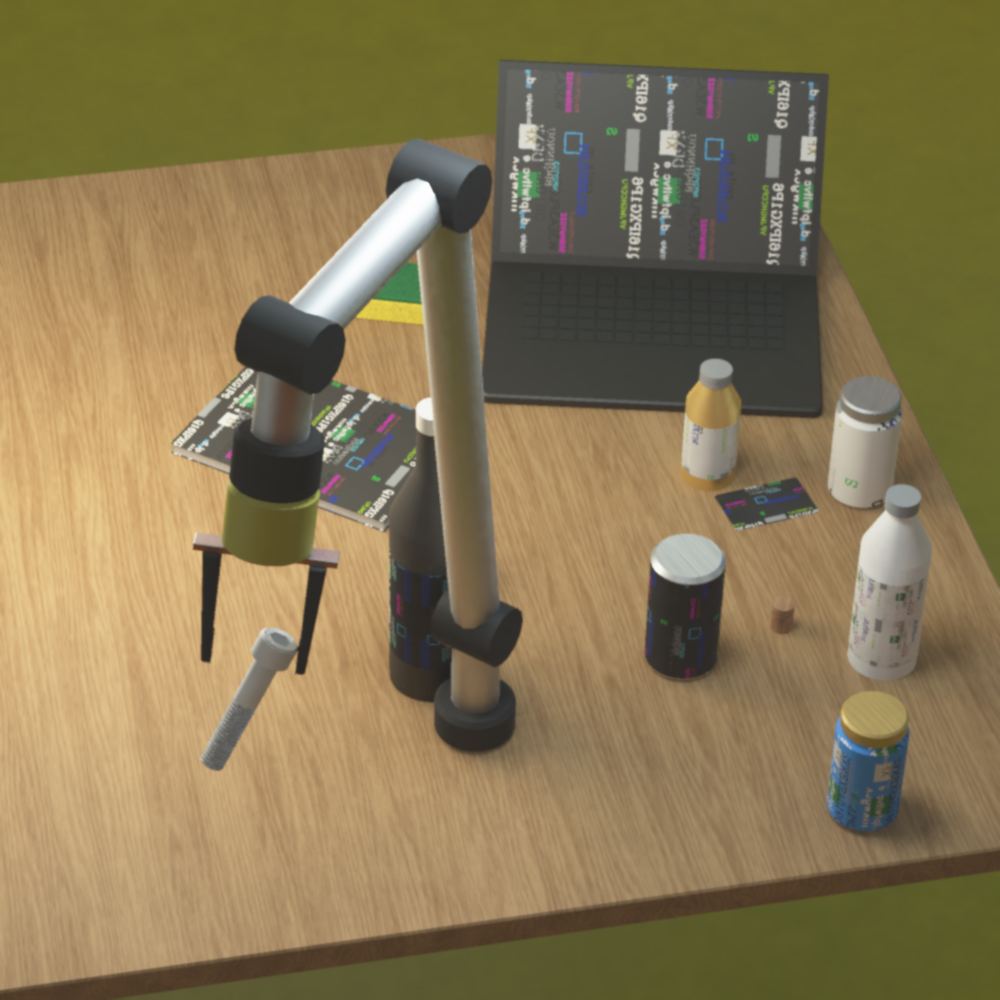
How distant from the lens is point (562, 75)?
10.764ft

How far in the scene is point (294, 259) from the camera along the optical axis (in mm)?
3336

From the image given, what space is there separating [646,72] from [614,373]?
1.074 ft

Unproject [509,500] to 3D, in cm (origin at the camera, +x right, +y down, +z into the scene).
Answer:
(0.9, 0.0, 304.8)

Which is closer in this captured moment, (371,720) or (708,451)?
(371,720)

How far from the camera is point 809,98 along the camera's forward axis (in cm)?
327.8

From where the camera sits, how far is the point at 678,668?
9.353 feet

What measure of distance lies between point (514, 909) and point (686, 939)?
115.4 cm

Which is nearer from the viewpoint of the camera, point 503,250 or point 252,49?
point 503,250

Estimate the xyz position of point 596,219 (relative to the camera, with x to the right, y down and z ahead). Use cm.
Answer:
(9.9, -28.9, 330.9)

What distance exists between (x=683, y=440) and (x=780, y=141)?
0.403 m

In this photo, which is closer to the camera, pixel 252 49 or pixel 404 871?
pixel 404 871

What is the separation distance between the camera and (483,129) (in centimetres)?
506.0

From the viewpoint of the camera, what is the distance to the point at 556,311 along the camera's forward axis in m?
3.255

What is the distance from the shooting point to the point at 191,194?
342.1 centimetres

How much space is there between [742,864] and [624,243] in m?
0.844

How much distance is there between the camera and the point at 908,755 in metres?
2.798
